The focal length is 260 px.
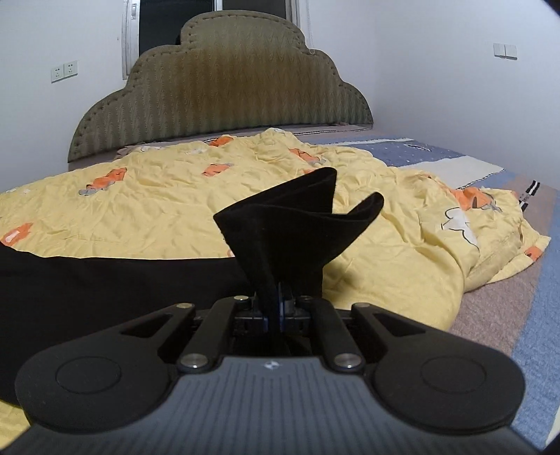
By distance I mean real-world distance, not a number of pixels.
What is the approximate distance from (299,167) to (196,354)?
1.652 ft

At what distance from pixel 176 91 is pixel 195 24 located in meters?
0.440

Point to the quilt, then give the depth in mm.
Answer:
[139,213], 339 mm

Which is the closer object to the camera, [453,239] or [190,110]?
[453,239]

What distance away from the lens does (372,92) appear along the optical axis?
6.239 feet

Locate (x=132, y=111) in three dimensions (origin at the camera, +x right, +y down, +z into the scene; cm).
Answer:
(-76.5, -62.0, 117.5)

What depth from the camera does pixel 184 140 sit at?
127.8 centimetres

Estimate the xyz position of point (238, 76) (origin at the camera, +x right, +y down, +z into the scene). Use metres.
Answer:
(-0.204, -0.889, 1.362)

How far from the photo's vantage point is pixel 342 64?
168.1 cm

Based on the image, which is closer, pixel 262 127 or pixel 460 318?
pixel 460 318

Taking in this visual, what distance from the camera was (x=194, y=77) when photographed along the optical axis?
125.3 cm

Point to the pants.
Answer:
(290, 228)

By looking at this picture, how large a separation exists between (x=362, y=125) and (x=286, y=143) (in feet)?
4.797

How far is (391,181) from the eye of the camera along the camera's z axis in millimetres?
454

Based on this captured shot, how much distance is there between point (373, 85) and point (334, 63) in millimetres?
476

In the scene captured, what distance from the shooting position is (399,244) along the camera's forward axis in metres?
0.261

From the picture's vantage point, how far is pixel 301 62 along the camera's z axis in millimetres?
1504

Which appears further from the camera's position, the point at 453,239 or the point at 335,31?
the point at 335,31

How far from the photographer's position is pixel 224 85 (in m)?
1.351
